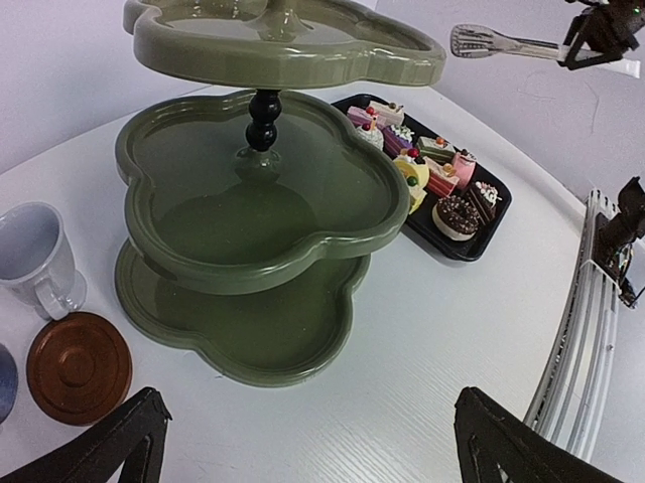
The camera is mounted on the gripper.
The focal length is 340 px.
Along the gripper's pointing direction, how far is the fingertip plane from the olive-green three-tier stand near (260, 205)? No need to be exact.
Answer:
About 16 cm along the axis.
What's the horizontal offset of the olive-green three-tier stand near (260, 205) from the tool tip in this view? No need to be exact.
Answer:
Estimate: 4 cm left.
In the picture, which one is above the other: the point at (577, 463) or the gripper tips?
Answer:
In the picture, the gripper tips are above the point at (577, 463).
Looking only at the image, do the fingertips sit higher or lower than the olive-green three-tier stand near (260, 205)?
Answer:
The fingertips are lower in the image.
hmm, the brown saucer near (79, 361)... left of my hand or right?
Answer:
Pretty sure it's left.
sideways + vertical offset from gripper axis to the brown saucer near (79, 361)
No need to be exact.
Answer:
It's 21 cm left and 12 cm down in the gripper's frame.
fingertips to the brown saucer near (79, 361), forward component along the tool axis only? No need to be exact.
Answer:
Roughly 11 cm ahead of the tips.
